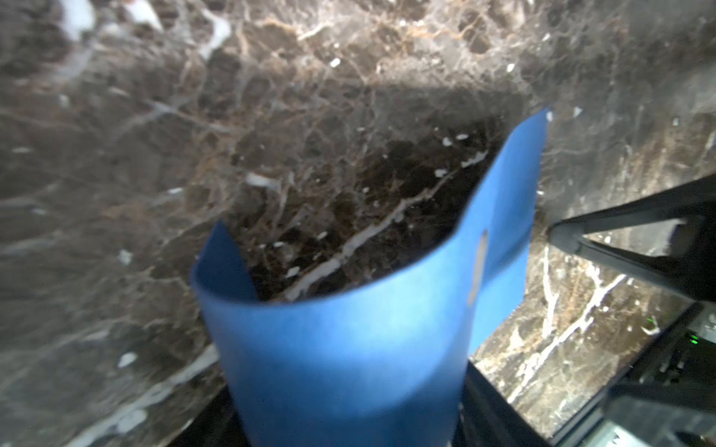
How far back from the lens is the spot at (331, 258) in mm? That's 101 mm.
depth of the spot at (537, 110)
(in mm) Roughly 136 mm from the viewpoint.
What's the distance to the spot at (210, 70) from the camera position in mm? Close to 73 mm.
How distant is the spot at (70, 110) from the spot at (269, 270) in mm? Best guess: 66 mm.
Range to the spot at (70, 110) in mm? It's roughly 63 mm from the lens.
